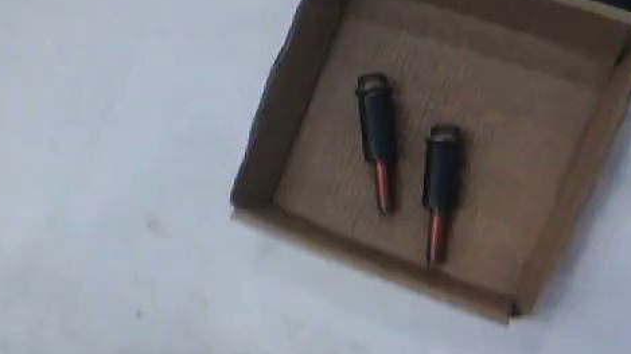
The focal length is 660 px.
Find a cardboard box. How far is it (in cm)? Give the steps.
Location: (532, 66)
Edges: (278, 56), (594, 179)
Span in the image = √((594 − 278)² + (179 − 56)²) = 339 px
Physical span ≈ 17.0 cm
Depth = focal length × physical span ÷ span in the image = 660 × 17.0 ÷ 339 = 33.1 cm
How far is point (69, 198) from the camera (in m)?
0.402
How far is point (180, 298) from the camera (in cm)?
38.7
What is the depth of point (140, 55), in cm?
39.7
